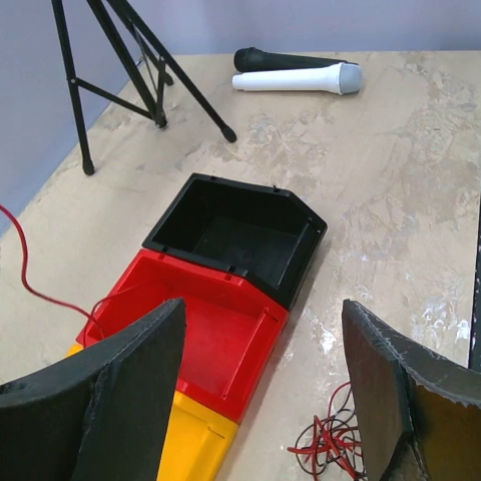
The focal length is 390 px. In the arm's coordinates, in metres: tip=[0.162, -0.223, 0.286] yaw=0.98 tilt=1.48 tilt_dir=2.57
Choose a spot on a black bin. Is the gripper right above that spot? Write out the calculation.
Black bin: pixel (250, 230)
Going straight down, the gripper lands at: (337, 439)
Gap right in the picture ~ -0.094 m
Gap up in the picture ~ 0.261 m
Picture right, in the arm's axes = (cos(yaw), sin(yaw)) = (cos(0.98), sin(0.98)) = (0.557, 0.830)
Picture up, in the arm's axes = (-sin(yaw), cos(yaw)) = (-0.830, 0.557)
Move = gap right * picture right + gap up * picture up = -0.094 * (0.557, 0.830) + 0.261 * (-0.830, 0.557) = (-0.269, 0.067) m
Goal = tip + move = (0.162, -0.223) + (-0.269, 0.067) = (-0.107, -0.156) m
Distance to move = sqrt((-0.269)**2 + 0.067**2) = 0.277 m
Lined up (within 0.02 m)? 0.277 >= 0.02, so no
